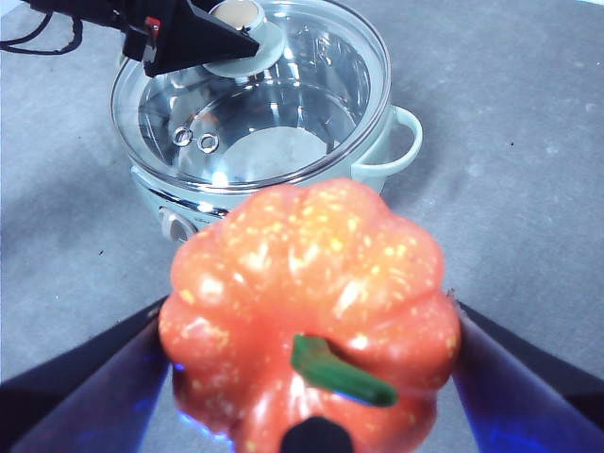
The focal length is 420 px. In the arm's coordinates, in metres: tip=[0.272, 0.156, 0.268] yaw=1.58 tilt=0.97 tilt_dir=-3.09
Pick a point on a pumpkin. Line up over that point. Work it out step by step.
Pumpkin: at (307, 316)
Going straight down, the gripper lands at: (309, 307)
Gap right in the image ~ 0.002 m
Gap up in the image ~ -0.021 m
Image right, in the arm's axes = (cos(yaw), sin(yaw)) = (cos(1.58), sin(1.58)) = (-0.009, 1.000)
Image up, in the arm's axes = (-sin(yaw), cos(yaw)) = (-1.000, -0.009)
Move = gap right * image right + gap up * image up = 0.002 * (-0.009, 1.000) + (-0.021) * (-1.000, -0.009) = (0.021, 0.002) m
Target = tip + move = (0.272, 0.156) + (0.021, 0.002) = (0.293, 0.158) m
Distance to move = sqrt(0.021**2 + 0.002**2) = 0.021 m
Lined up before the move (within 0.02 m)? 0.021 >= 0.02, so no
